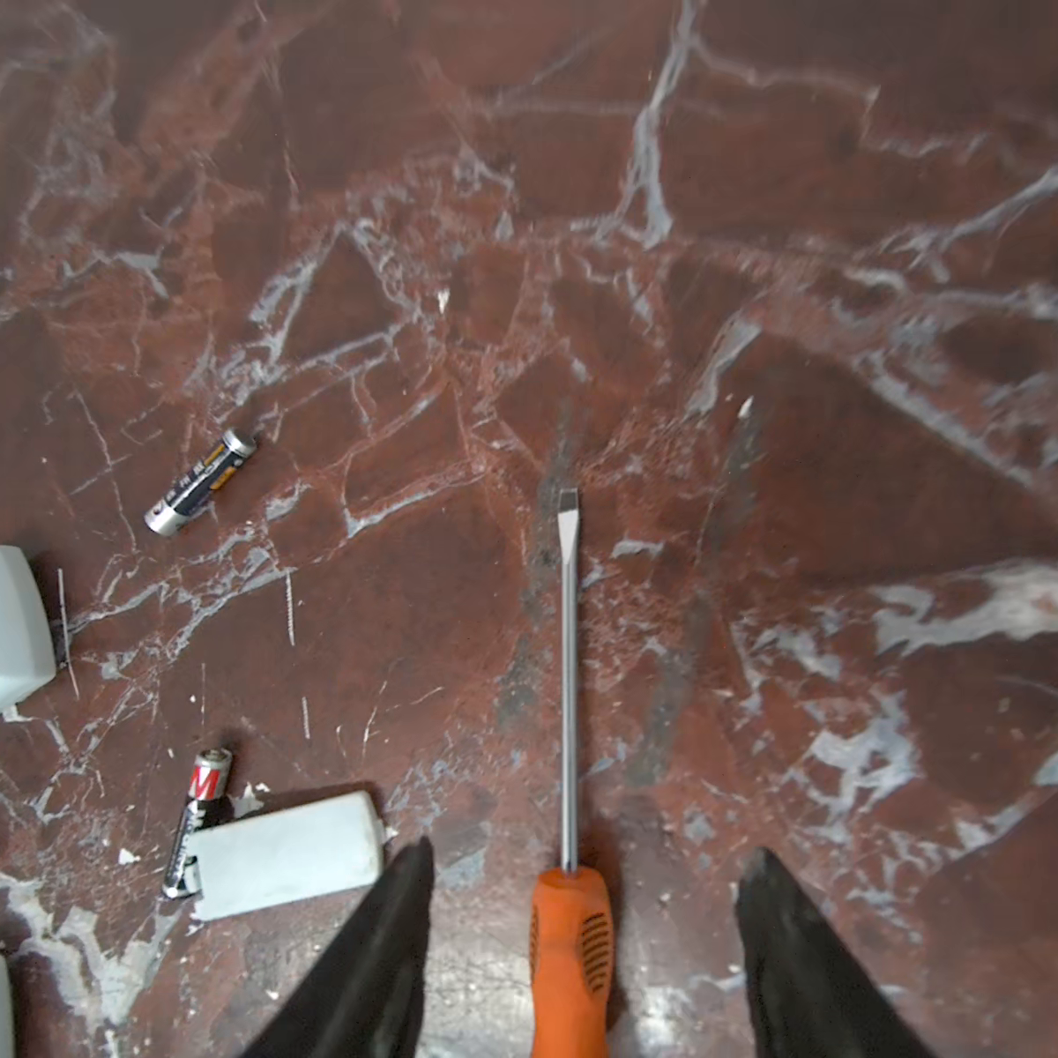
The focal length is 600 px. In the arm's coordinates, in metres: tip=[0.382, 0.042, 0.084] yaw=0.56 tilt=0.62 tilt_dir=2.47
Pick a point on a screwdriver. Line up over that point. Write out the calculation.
Screwdriver: at (566, 697)
Spot straight below the gripper: (634, 754)
Gap right in the image ≈ -0.019 m
Gap up in the image ≈ 0.015 m
Image right, in the arm's axes = (cos(yaw), sin(yaw)) = (cos(0.56), sin(0.56)) = (0.847, 0.531)
Image up, in the arm's axes = (-sin(yaw), cos(yaw)) = (-0.531, 0.847)
Move = gap right × image right + gap up × image up = -0.019 × (0.847, 0.531) + 0.015 × (-0.531, 0.847) = (-0.024, 0.003) m
Goal = tip + move = (0.382, 0.042) + (-0.024, 0.003) = (0.358, 0.045) m
Distance to move = √((-0.024)² + 0.003²) = 0.024 m
Lined up already (within 0.02 m)? 0.024 ≥ 0.02, so no
